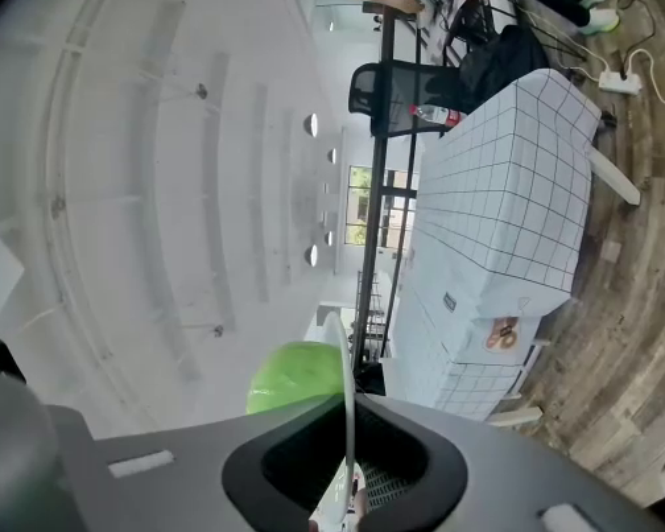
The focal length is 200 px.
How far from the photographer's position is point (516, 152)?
29.6 centimetres

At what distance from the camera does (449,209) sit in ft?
2.099

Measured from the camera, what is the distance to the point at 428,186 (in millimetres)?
901

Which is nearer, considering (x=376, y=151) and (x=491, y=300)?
(x=491, y=300)

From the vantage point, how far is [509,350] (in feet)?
1.386

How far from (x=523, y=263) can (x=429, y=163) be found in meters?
0.746

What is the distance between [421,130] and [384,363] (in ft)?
4.384

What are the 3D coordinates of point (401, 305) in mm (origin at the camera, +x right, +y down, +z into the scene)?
(433, 244, 1184)

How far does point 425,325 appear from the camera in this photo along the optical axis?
2.379ft

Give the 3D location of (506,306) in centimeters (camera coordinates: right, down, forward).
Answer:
(43.6, 9.2, 39.0)

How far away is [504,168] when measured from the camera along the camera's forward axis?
1.082ft

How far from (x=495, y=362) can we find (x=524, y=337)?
117 mm

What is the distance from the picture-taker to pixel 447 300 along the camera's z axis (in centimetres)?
56.8

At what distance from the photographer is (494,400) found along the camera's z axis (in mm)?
485

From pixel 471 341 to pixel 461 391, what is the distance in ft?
0.680

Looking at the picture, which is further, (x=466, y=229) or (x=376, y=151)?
(x=376, y=151)

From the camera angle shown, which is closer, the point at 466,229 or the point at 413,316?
the point at 466,229

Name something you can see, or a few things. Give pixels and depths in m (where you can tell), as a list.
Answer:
- vegetable [297,376]
- table [509,202]: 0.329 m
